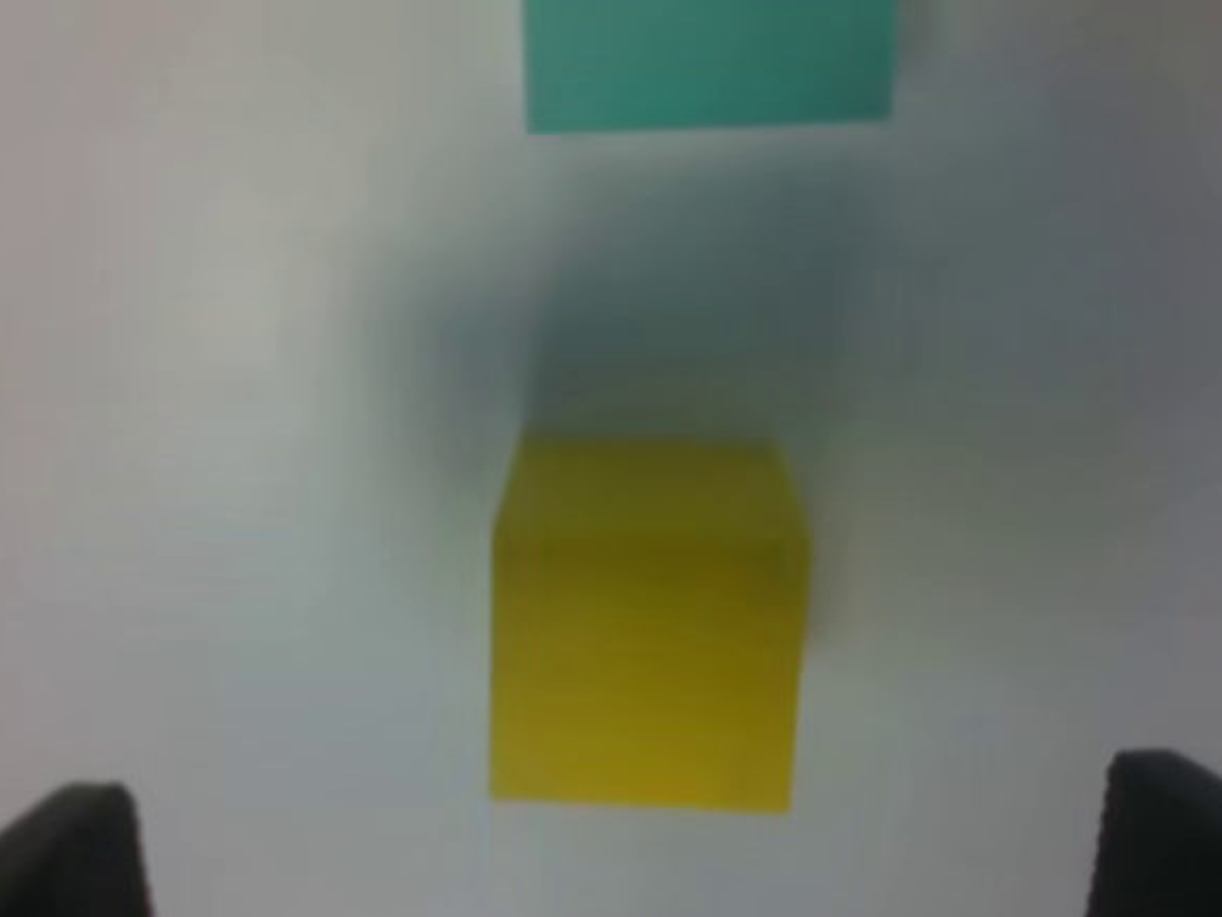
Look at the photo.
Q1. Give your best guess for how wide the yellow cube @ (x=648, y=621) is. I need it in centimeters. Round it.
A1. roughly 4 cm

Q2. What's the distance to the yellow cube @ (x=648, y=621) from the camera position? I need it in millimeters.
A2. Roughly 162 mm.

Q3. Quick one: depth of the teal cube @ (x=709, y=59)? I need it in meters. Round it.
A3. It's 0.14 m away.

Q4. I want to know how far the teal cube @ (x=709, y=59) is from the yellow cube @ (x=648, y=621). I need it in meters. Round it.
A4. Best guess: 0.07 m.

